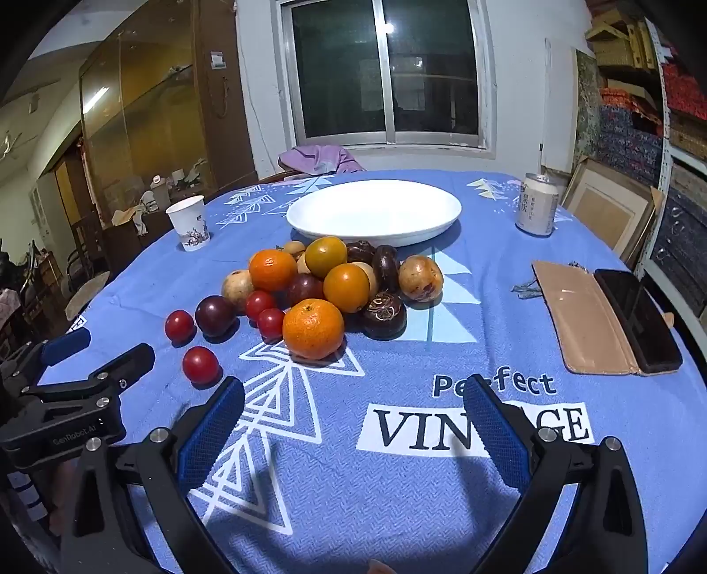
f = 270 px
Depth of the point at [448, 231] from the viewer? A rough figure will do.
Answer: Approximately 14 inches.
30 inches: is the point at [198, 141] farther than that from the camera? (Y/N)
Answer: Y
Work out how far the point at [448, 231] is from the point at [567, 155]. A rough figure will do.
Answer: It comes to 57 inches.
